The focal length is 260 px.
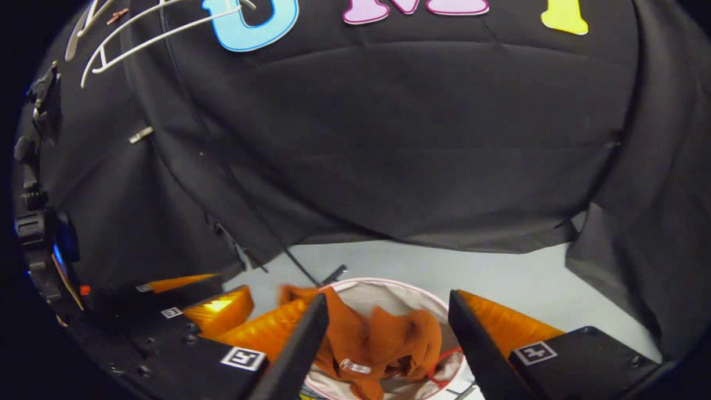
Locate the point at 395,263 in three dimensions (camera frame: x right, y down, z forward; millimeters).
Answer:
(196, 365, 1223)

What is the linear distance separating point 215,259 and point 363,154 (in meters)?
1.02

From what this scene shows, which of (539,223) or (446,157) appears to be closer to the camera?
(446,157)

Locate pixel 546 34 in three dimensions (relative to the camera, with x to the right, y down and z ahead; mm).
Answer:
(482, -485, 360)

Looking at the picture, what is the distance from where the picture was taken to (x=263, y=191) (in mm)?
923

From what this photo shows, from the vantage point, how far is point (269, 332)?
0.10 metres

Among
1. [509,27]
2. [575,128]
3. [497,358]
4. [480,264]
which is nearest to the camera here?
[497,358]

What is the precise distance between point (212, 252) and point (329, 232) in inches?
25.38

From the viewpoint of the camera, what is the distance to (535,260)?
1.07 meters

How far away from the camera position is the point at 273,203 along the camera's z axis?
0.97m

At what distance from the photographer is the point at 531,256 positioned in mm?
1091

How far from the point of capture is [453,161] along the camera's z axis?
2.475ft

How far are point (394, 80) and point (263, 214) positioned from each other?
763mm

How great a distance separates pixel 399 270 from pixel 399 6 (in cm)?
121.5

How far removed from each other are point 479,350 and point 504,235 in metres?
1.17

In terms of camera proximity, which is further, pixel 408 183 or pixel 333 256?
pixel 333 256

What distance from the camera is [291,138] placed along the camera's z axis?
76.2 centimetres

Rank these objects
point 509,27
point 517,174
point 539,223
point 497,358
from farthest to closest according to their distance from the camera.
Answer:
point 539,223
point 517,174
point 509,27
point 497,358

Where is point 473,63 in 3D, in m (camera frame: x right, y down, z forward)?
(0.292, -0.394, 0.499)

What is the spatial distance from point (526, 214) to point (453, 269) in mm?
479

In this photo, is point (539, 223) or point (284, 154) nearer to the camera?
point (284, 154)

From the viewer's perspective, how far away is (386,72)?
56.9 cm

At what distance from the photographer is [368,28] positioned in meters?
0.48
